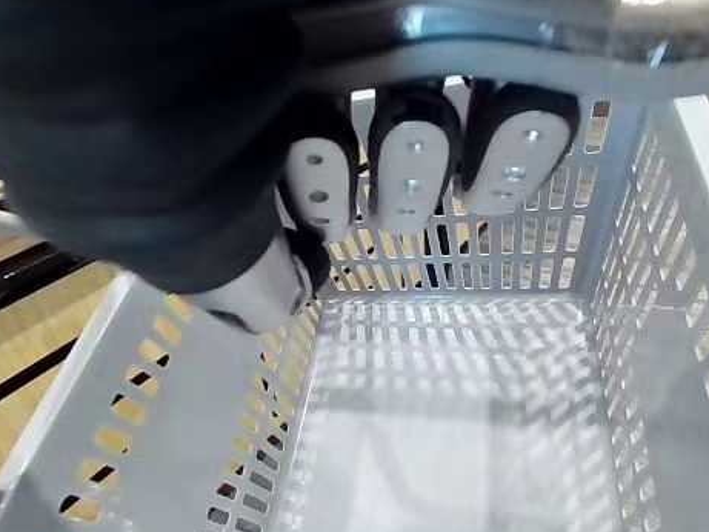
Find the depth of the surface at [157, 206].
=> 5.9 cm.
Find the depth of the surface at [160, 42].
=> 4.6 cm.
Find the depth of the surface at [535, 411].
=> 33.8 cm.
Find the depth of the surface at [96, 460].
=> 19.2 cm.
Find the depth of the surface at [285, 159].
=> 7.2 cm.
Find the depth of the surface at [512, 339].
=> 37.0 cm.
